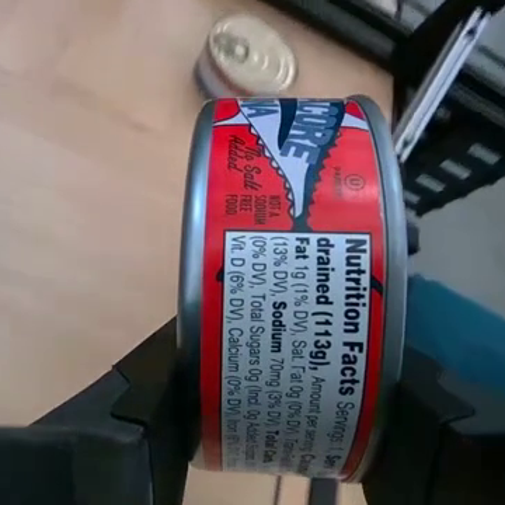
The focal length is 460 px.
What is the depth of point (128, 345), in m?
0.322
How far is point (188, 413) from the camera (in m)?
0.081
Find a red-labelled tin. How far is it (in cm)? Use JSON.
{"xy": [293, 267], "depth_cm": 7.2}
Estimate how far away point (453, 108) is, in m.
0.581
